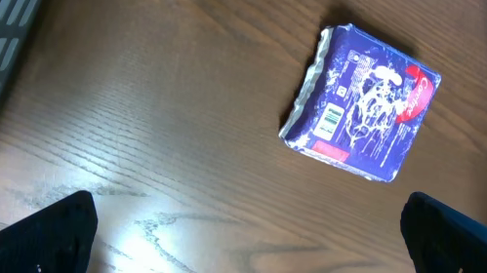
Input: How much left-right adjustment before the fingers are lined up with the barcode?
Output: Right by 76 millimeters.
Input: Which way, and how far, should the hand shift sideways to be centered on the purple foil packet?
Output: Right by 116 millimeters.
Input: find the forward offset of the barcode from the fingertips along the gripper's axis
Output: 185 millimeters.
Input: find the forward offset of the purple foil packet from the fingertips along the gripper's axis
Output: 204 millimeters.
